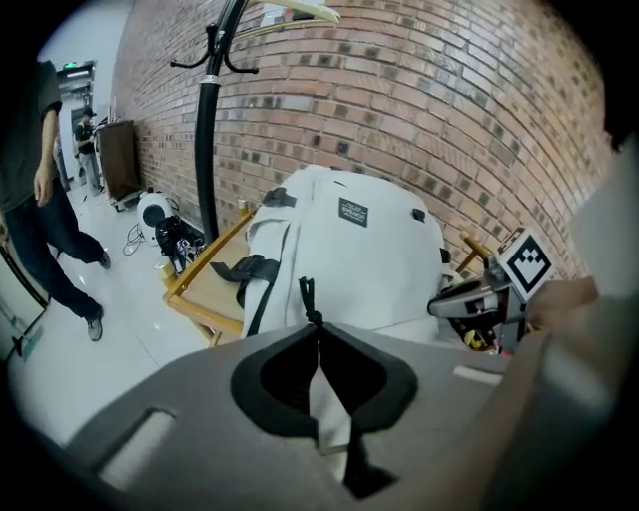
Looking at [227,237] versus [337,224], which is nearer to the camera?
[337,224]

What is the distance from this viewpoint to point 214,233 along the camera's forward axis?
0.428 meters

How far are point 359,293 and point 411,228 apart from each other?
0.523ft

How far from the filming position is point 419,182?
427mm

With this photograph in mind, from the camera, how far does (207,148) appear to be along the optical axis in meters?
0.274

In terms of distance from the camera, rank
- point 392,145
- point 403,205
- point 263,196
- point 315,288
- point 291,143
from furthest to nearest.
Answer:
point 263,196 → point 291,143 → point 392,145 → point 403,205 → point 315,288

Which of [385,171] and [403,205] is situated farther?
[385,171]

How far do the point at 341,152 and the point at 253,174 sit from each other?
42.6 centimetres

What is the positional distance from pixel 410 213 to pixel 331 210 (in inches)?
6.65

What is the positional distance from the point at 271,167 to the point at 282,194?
493 mm

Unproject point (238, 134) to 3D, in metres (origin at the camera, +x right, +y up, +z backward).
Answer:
(-0.375, 0.549, -0.539)

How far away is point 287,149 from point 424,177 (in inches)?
20.41

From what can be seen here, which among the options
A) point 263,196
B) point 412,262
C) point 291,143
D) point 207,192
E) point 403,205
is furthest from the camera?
point 263,196

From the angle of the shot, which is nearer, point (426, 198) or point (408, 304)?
point (408, 304)

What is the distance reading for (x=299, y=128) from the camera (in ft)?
1.518

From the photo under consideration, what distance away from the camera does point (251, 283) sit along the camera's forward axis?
5.76 inches

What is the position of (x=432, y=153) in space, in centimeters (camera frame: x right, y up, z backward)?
(36.6, 32.0, -36.2)

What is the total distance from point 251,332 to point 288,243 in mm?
100

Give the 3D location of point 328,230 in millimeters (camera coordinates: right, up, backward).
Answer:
(11, 25, -166)

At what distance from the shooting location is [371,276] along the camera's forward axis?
16.2 cm

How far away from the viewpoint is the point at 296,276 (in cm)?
14.1

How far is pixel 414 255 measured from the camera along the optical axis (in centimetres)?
20.0

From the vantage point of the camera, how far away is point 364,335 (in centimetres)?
8.2
